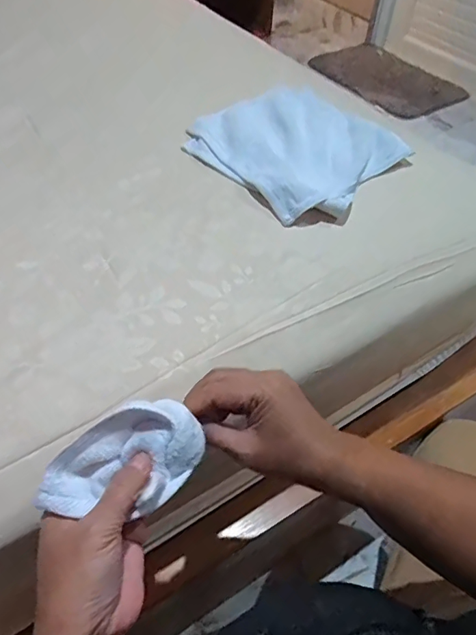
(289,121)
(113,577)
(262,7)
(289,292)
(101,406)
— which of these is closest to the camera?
(113,577)

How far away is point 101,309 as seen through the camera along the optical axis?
447 millimetres

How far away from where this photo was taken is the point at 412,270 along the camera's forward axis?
51.8 centimetres

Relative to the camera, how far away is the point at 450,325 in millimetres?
659

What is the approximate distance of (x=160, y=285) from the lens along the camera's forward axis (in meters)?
0.47

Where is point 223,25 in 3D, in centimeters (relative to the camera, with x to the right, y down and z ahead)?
(-2.8, -59.2, 95.9)

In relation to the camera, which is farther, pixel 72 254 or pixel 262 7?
pixel 262 7

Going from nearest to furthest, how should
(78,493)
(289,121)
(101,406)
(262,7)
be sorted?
(78,493) < (101,406) < (289,121) < (262,7)

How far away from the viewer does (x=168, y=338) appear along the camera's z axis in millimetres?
439

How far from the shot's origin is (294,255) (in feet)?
1.65

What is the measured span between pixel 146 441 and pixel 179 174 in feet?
1.21

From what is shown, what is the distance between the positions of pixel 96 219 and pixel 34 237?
0.220 feet

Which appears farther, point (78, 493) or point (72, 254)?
point (72, 254)

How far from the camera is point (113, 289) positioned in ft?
1.52

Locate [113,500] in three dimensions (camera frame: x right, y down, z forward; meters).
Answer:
(-0.078, 0.115, 0.298)

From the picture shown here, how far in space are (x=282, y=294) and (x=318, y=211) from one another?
0.12 meters

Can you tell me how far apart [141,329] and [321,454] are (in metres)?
0.20

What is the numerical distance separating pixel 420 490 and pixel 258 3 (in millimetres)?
1811

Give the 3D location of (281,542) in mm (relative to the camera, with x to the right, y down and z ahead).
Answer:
(68, 352, 739)

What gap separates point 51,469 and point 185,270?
23.8cm

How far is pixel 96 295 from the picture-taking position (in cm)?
45.8

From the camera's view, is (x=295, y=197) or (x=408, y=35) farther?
(x=408, y=35)

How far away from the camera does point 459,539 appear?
0.33 m
